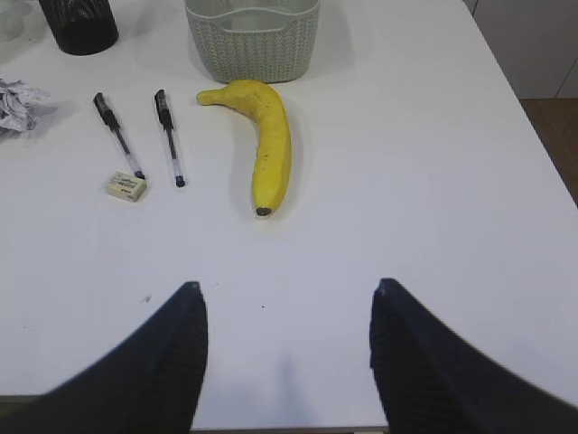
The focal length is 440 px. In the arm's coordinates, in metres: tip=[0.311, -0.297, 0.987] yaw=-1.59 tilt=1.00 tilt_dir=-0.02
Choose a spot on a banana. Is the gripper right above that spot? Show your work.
Banana: pixel (268, 144)
Spot straight below the gripper: (281, 412)
Offset right in the picture ≈ -0.010 m
Offset up in the picture ≈ 0.232 m
Picture right, in the arm's axes = (cos(yaw), sin(yaw)) = (cos(-1.59), sin(-1.59)) = (-0.019, -1.000)
Picture up, in the arm's axes = (-sin(yaw), cos(yaw)) = (1.000, -0.019)
Move = offset right × picture right + offset up × picture up = -0.010 × (-0.019, -1.000) + 0.232 × (1.000, -0.019) = (0.232, 0.006) m
Goal = tip + move = (0.311, -0.297) + (0.232, 0.006) = (0.543, -0.291) m
Length of the move = √(0.232² + 0.006²) = 0.232 m
Lined up (within 0.02 m)? 0.232 ≥ 0.02, so no
